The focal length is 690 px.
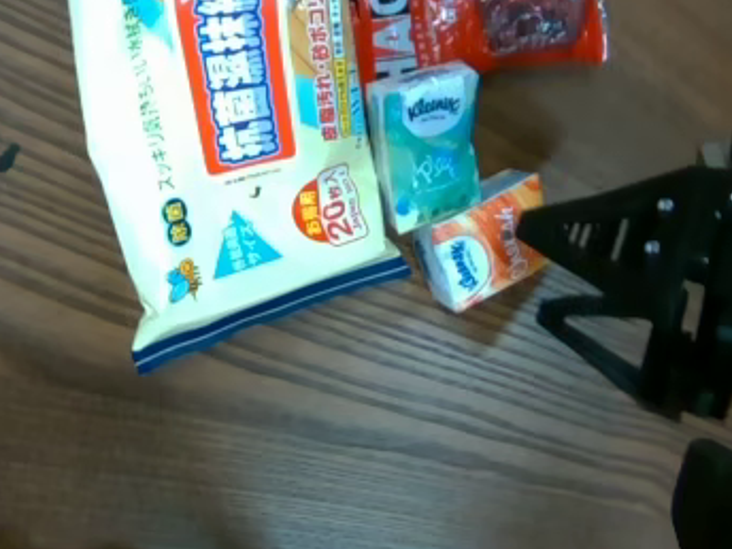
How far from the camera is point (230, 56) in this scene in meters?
0.278

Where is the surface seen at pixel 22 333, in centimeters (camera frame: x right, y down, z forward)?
(-14.6, 2.5, 28.6)

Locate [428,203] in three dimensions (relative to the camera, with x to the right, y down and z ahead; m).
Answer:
(0.030, -0.035, 0.338)

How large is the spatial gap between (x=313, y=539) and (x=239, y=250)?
16.9cm

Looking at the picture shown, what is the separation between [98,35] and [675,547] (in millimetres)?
512

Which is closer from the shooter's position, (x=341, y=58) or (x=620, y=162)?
(x=341, y=58)

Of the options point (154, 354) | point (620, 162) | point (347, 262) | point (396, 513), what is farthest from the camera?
point (620, 162)

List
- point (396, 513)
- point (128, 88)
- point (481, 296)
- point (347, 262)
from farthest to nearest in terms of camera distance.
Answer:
point (396, 513) > point (481, 296) > point (347, 262) > point (128, 88)

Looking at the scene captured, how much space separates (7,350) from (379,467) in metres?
0.201

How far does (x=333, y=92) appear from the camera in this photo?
0.996ft

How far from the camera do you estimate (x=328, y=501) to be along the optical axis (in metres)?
0.372

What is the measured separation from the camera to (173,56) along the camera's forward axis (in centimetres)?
26.7

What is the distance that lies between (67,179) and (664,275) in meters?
0.246

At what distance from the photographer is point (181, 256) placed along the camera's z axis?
11.23 inches

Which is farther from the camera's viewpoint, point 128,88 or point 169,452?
point 169,452

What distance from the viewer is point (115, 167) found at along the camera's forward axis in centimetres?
26.9

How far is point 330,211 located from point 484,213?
8.3 centimetres

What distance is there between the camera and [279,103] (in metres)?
0.294

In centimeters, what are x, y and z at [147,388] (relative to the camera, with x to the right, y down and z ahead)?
(-10.0, 5.2, 31.6)

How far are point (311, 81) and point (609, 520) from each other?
1.191 feet

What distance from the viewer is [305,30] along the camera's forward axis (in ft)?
0.947

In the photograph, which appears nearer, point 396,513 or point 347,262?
point 347,262

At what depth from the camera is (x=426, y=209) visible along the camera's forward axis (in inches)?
13.32
